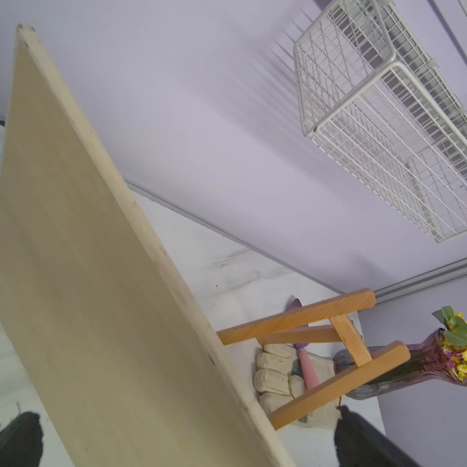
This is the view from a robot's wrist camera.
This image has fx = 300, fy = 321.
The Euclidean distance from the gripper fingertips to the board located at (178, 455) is 0.084 meters.
